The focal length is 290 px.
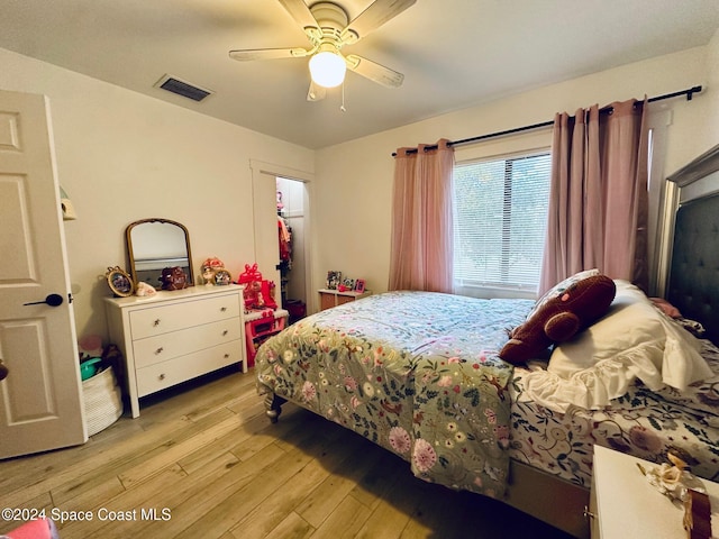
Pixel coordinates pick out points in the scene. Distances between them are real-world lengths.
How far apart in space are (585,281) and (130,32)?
9.04 ft

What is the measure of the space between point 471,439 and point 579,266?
5.75 ft

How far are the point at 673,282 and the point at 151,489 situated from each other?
3229 millimetres

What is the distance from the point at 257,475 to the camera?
1542mm

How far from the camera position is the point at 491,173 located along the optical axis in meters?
2.71

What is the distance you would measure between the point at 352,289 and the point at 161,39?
2.70m

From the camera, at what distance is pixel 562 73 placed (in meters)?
2.16

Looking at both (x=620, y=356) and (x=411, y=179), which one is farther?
(x=411, y=179)

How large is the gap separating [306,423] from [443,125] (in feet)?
9.66

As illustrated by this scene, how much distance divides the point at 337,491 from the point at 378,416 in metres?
0.44

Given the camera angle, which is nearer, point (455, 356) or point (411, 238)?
point (455, 356)

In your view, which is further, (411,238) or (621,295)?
(411,238)

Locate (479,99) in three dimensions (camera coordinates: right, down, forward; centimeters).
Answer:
(108, -153, 257)

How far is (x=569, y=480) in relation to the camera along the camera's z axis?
1022 millimetres

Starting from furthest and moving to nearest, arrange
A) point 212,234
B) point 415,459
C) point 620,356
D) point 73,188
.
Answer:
point 212,234
point 73,188
point 415,459
point 620,356

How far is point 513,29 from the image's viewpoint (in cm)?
170

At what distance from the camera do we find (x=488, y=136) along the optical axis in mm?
2600

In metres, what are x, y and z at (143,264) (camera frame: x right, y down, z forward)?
(-1.89, -0.04, 2.50)

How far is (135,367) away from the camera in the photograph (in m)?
2.07

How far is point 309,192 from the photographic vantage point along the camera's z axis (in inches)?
156

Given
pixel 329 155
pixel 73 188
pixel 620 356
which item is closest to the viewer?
pixel 620 356

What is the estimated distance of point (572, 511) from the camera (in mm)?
1029

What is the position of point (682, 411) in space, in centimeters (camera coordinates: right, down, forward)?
(102, 45, 90)
